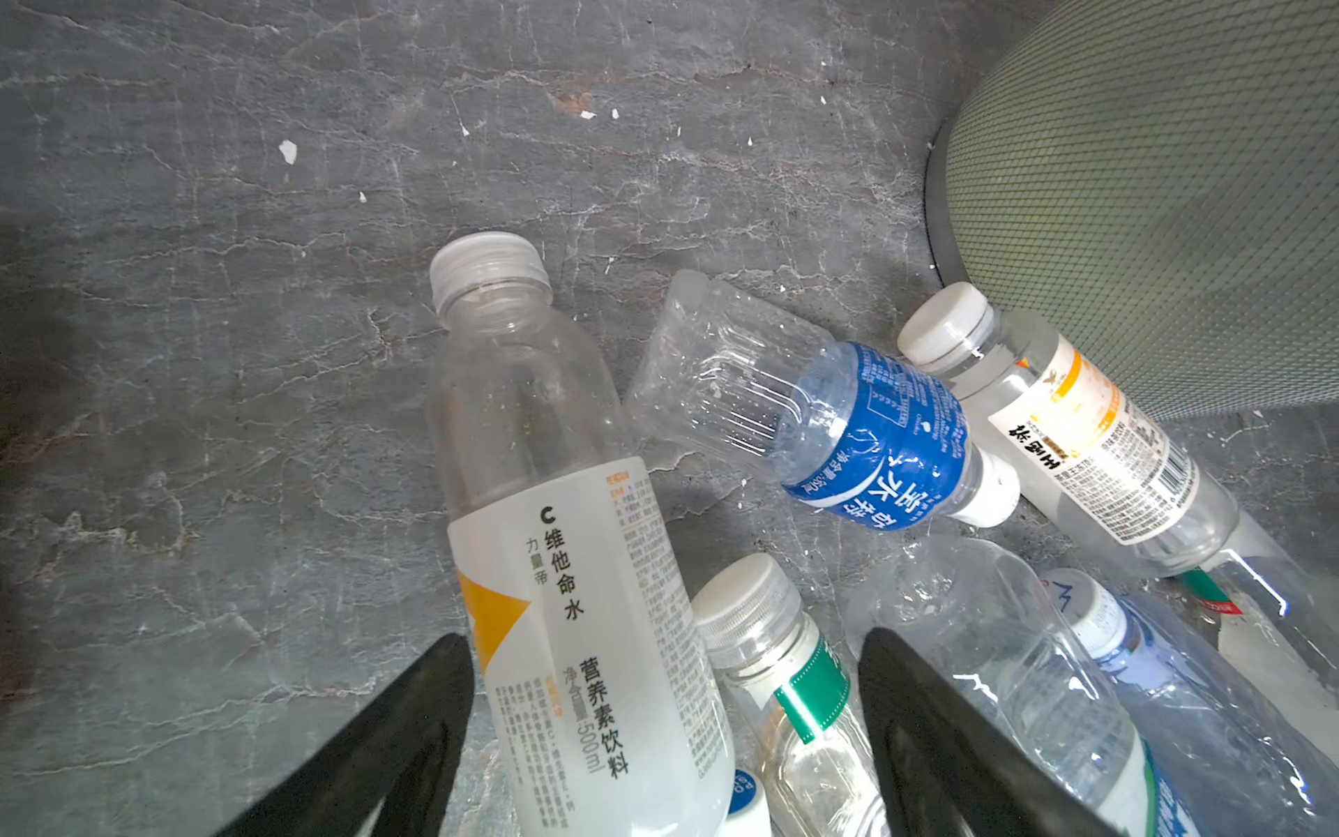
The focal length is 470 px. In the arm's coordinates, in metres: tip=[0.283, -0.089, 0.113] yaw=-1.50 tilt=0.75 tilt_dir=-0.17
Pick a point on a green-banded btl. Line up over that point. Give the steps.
Green-banded btl: at (789, 667)
Spot straight below the gripper: (637, 632)
Gap right in the picture: about 0.055 m
Gap up in the picture: about -0.017 m
Picture right, in the arm's axes = (cos(yaw), sin(yaw)) = (cos(-1.50), sin(-1.50)) = (0.071, -0.997)
Picture up, in the arm's axes = (-sin(yaw), cos(yaw)) = (0.997, 0.071)
Move = gap right * picture right + gap up * picture up = 0.055 * (0.071, -0.997) + (-0.017) * (0.997, 0.071) = (-0.013, -0.056) m
New position = tip + move = (0.283, -0.089) + (-0.013, -0.056) = (0.270, -0.145) m
Distance to move = sqrt((-0.013)^2 + (-0.056)^2) = 0.057 m
Lined up before moving (within 0.02 m)? 0.057 >= 0.02, so no
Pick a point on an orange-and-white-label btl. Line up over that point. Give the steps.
Orange-and-white-label btl: at (1086, 448)
Spot straight below the gripper: (637, 632)
Gap right in the picture: about 0.192 m
Gap up in the picture: about 0.054 m
Picture right, in the arm's axes = (cos(yaw), sin(yaw)) = (cos(-1.50), sin(-1.50)) = (0.071, -0.997)
Picture up, in the arm's axes = (-sin(yaw), cos(yaw)) = (0.997, 0.071)
Move = gap right * picture right + gap up * picture up = 0.192 * (0.071, -0.997) + 0.054 * (0.997, 0.071) = (0.067, -0.188) m
New position = tip + move = (0.283, -0.089) + (0.067, -0.188) = (0.350, -0.277) m
Distance to move = sqrt(0.067^2 + (-0.188)^2) = 0.200 m
Lined up before moving (within 0.02 m)? 0.200 >= 0.02, so no
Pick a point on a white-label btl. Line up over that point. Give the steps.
White-label btl: at (580, 615)
Spot straight below the gripper: (637, 632)
Gap right in the picture: about -0.016 m
Gap up in the picture: about 0.005 m
Picture right, in the arm's axes = (cos(yaw), sin(yaw)) = (cos(-1.50), sin(-1.50)) = (0.071, -0.997)
Picture up, in the arm's axes = (-sin(yaw), cos(yaw)) = (0.997, 0.071)
Move = gap right * picture right + gap up * picture up = -0.016 * (0.071, -0.997) + 0.005 * (0.997, 0.071) = (0.004, 0.016) m
New position = tip + move = (0.283, -0.089) + (0.004, 0.016) = (0.287, -0.073) m
Distance to move = sqrt(0.004^2 + 0.016^2) = 0.016 m
Lined up before moving (within 0.02 m)? 0.016 < 0.02, so yes
